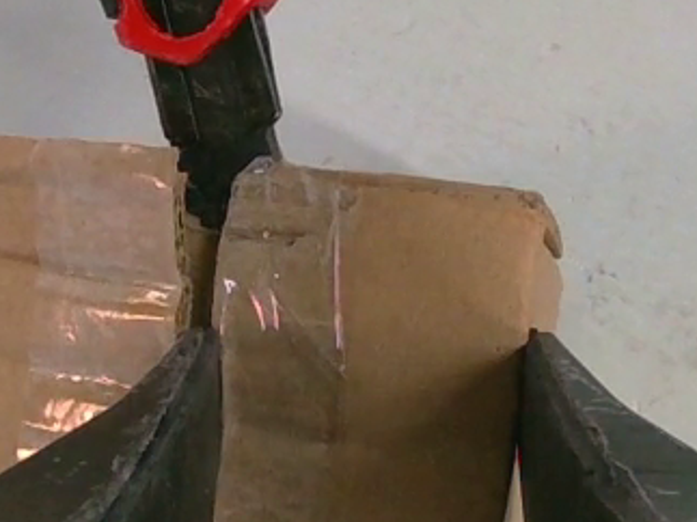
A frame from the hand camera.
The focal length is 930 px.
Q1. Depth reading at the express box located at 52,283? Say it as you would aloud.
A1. sixteen centimetres

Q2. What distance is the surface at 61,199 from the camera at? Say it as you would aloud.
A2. sixteen centimetres

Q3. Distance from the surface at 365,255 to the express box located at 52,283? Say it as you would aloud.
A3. five centimetres

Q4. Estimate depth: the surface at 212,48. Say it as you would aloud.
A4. fifteen centimetres

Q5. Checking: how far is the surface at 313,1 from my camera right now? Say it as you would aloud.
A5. thirty-three centimetres

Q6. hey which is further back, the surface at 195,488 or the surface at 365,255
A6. the surface at 365,255

